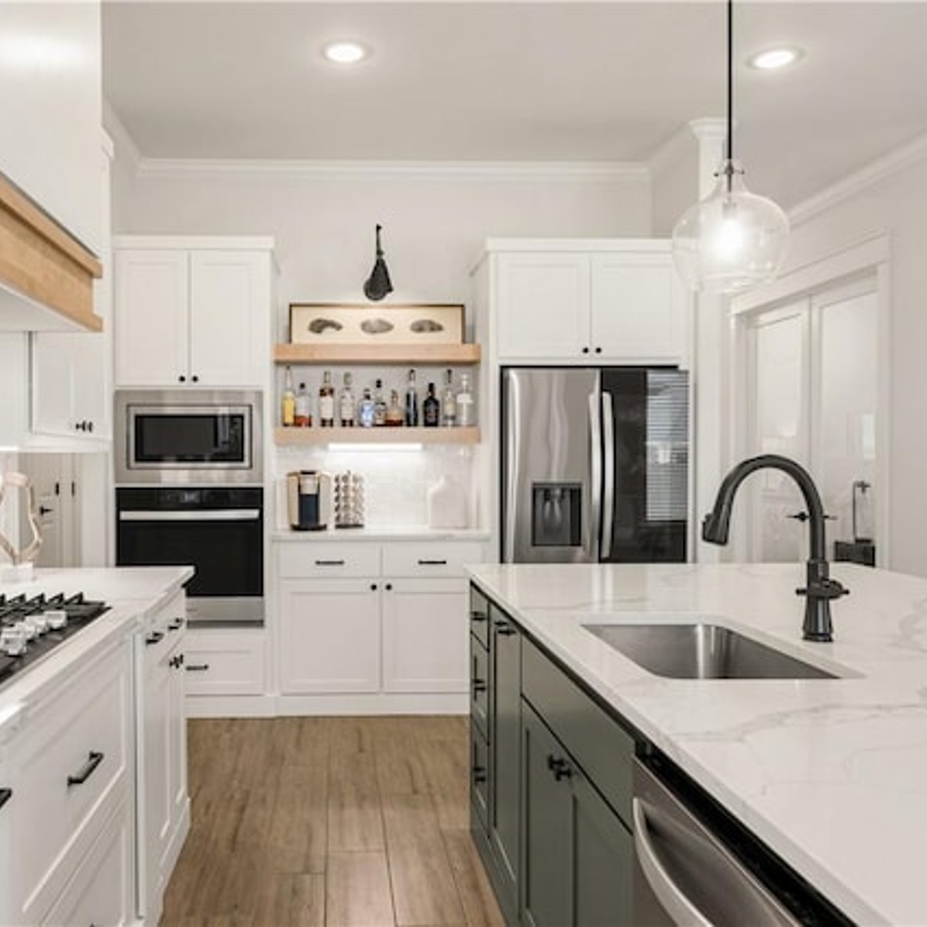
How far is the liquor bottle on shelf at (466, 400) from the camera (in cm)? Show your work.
Endpoints: (465, 374), (465, 427)
Physical size ≈ 28.3 cm
Size in pixels = 427 − 374 = 53 px
Focal length ≈ 870 px
Depth = focal length × physical size ÷ size in pixels = 870 × 28.3 ÷ 53 = 464.5 cm
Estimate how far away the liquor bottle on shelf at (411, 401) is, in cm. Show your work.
Endpoints: (412, 369), (412, 427)
Physical size ≈ 31.8 cm
Size in pixels = 427 − 369 = 58 px
Depth = focal length × physical size ÷ size in pixels = 870 × 31.8 ÷ 58 = 477.0 cm
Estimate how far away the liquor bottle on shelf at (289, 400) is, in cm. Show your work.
Endpoints: (288, 367), (288, 427)
Physical size ≈ 31.8 cm
Size in pixels = 427 − 367 = 60 px
Depth = focal length × physical size ÷ size in pixels = 870 × 31.8 ÷ 60 = 461.1 cm
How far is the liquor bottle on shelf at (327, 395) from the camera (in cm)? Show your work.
Endpoints: (326, 371), (326, 427)
Physical size ≈ 30.4 cm
Size in pixels = 427 − 371 = 56 px
Depth = focal length × physical size ÷ size in pixels = 870 × 30.4 ÷ 56 = 472.3 cm
